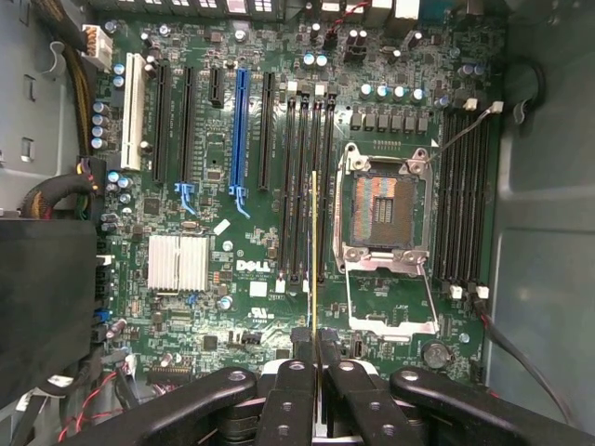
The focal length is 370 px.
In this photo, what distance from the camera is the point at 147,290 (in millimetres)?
290

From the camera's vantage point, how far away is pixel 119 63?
0.929 feet

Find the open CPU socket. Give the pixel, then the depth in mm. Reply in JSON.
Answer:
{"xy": [386, 207], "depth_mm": 291}

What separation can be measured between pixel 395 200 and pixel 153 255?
0.194 meters

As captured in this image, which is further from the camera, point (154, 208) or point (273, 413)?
point (154, 208)

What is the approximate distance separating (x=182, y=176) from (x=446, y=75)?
8.84 inches

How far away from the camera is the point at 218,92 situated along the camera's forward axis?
0.927 feet

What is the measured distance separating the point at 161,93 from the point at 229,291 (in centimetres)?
16.4

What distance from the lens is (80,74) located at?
0.263 m

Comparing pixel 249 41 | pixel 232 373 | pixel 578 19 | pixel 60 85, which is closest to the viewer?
pixel 232 373

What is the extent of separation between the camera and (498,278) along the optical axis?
28.7 centimetres

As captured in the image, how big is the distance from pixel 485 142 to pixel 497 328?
0.148 metres

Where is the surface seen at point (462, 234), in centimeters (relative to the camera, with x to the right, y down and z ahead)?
(13.3, 0.6, 29.2)

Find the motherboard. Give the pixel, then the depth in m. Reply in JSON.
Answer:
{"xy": [233, 269], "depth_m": 0.291}

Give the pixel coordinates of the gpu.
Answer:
(315, 252)

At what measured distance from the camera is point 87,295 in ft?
0.844

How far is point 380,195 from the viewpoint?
29.0 centimetres

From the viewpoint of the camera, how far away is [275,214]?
29.1cm

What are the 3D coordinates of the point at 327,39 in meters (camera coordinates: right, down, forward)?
(0.023, -0.142, 0.274)

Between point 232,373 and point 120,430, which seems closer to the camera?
point 120,430
